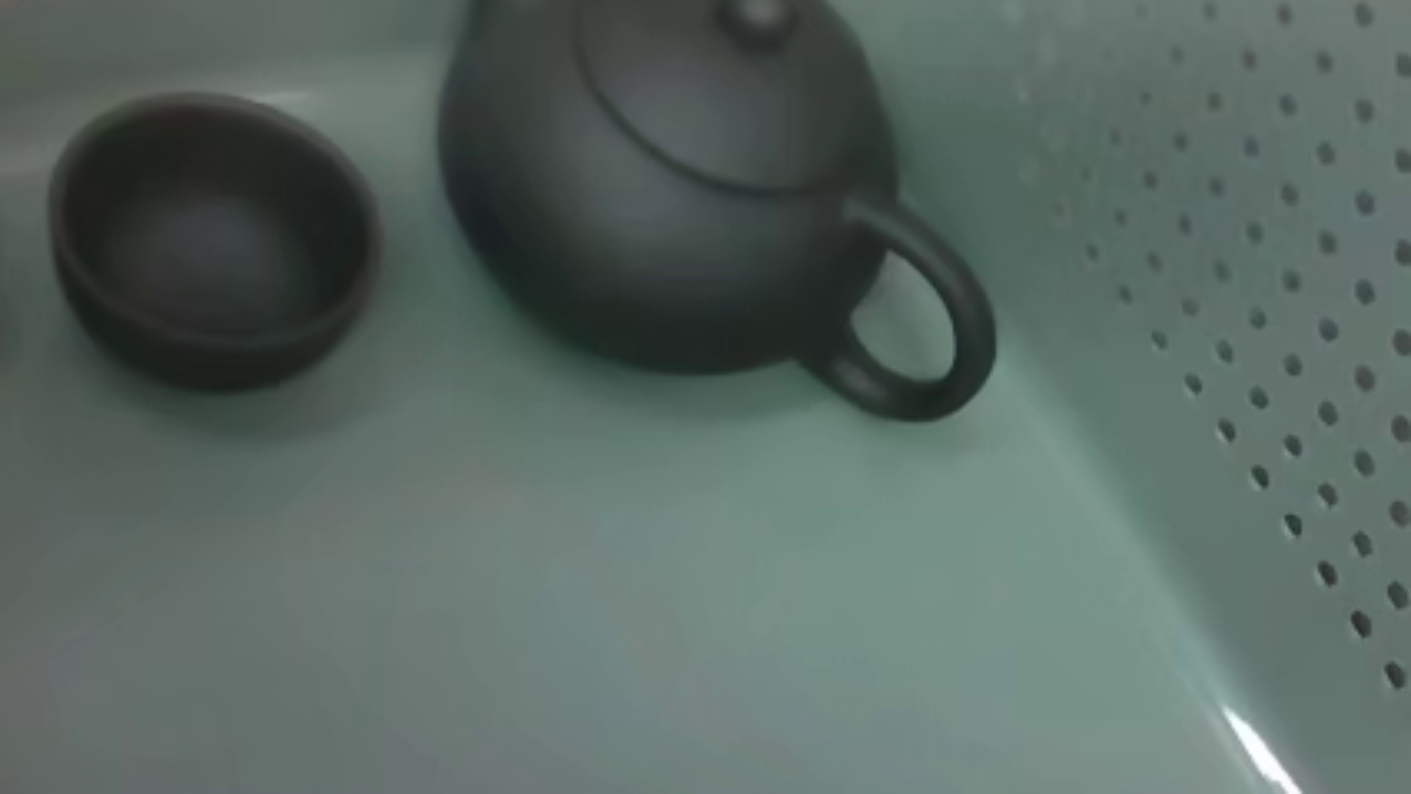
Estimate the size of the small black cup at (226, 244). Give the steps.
Real span ≈ 5.0 cm
Edges: (54, 244), (376, 244)
Span in pixels = 376 - 54 = 322 px
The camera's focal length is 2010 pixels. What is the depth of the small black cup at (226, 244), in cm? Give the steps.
Distance from the camera = focal length · real span / span in pixels = 2010 · 5.0 / 322 = 31.2 cm
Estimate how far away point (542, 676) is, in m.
0.319
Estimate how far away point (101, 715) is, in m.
0.291
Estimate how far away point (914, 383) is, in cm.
36.4
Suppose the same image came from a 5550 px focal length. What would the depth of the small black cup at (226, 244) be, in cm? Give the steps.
Distance from the camera = focal length · real span / span in pixels = 5550 · 5.0 / 322 = 86.2 cm
